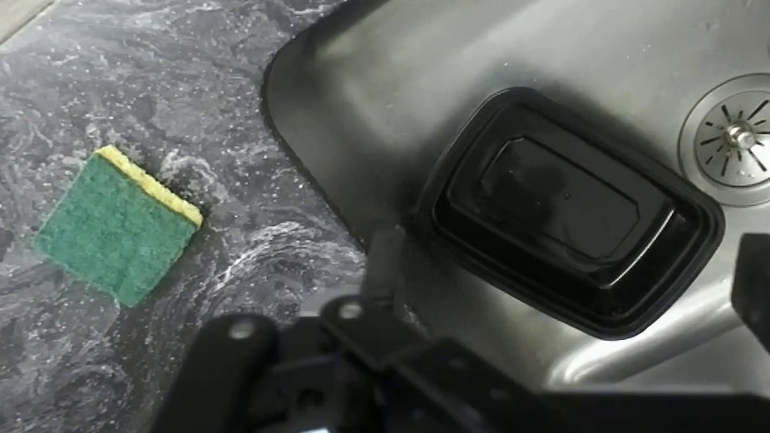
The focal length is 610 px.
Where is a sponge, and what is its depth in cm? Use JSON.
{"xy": [119, 233], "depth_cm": 35.8}
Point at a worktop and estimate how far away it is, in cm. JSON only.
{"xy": [187, 17], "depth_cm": 32.6}
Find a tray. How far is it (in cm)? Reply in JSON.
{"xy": [565, 195], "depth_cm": 50.9}
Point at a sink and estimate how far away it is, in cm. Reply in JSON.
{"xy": [578, 17], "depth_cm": 47.6}
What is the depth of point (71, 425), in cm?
43.3
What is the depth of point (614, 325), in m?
0.515
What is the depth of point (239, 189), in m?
0.364
